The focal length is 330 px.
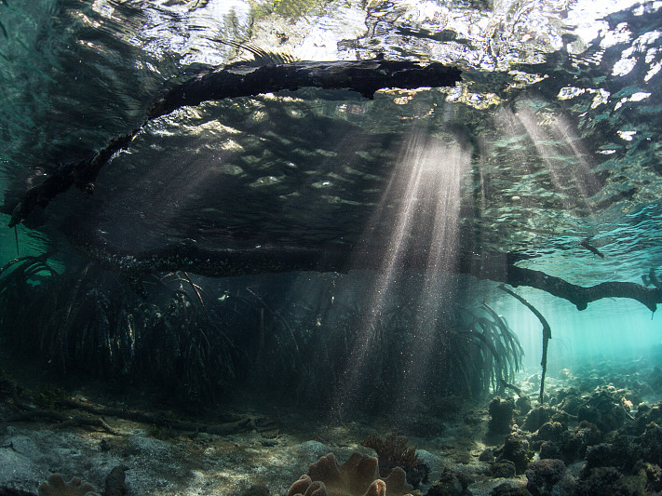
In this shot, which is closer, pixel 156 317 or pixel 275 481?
pixel 275 481

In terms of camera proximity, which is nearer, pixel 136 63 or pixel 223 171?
pixel 136 63

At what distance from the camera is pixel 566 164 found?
830cm

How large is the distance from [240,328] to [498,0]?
35.5ft

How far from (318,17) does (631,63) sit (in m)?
5.50

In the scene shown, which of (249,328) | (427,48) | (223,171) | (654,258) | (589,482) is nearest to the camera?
(589,482)

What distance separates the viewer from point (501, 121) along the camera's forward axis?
23.0 feet

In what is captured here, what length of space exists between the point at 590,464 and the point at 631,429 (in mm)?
4094

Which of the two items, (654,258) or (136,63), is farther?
(654,258)

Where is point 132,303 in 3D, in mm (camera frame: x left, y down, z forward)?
(5733, 1618, 9594)

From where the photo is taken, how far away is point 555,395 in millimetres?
16163

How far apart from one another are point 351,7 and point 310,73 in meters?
2.00

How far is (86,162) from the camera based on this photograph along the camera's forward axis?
5.20m

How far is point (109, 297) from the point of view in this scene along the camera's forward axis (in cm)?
963

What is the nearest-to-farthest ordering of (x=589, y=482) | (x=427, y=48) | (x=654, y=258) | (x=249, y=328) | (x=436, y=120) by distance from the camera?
(x=589, y=482) < (x=427, y=48) < (x=436, y=120) < (x=249, y=328) < (x=654, y=258)

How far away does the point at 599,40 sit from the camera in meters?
5.32

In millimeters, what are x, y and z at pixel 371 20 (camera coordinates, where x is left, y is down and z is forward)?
(-640, -3611, 5210)

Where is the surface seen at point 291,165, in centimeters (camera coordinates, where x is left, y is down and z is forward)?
(98, -209, 828)

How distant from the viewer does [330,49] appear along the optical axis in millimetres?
5880

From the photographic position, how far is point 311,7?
5.08m

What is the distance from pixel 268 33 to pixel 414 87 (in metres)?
3.35

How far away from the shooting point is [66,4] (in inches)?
200

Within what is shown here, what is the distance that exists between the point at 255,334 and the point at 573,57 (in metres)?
11.0
